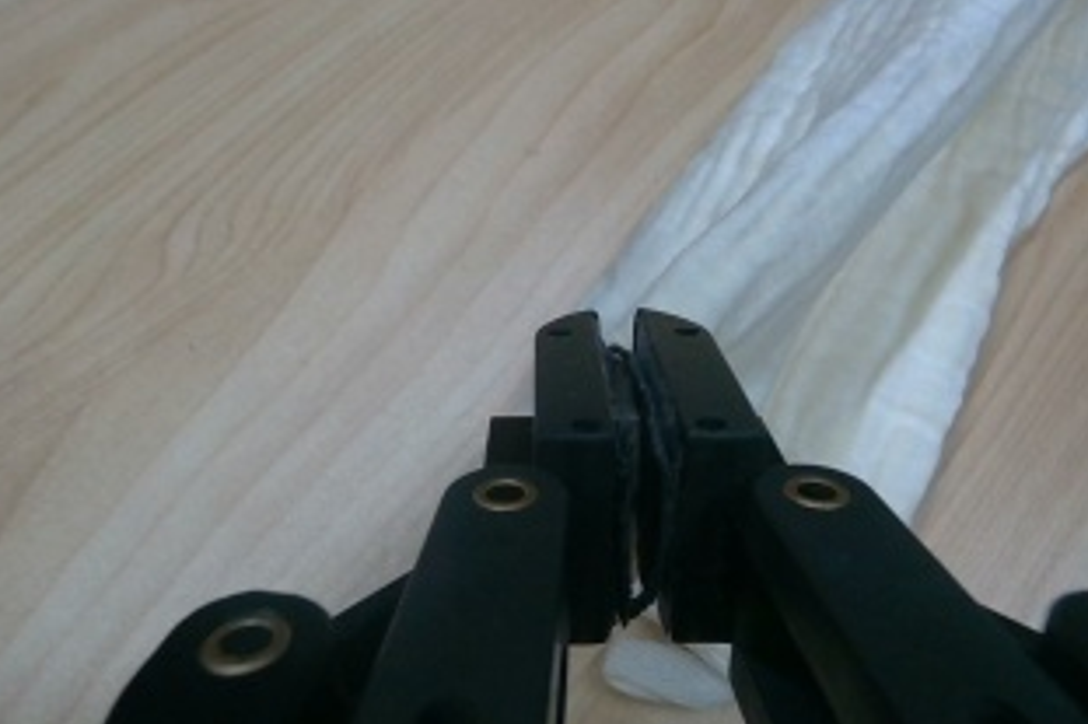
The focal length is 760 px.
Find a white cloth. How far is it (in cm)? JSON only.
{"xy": [827, 236], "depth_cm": 18.1}
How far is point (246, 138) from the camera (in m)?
0.20
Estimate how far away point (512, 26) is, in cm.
22.1
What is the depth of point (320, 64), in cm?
21.5
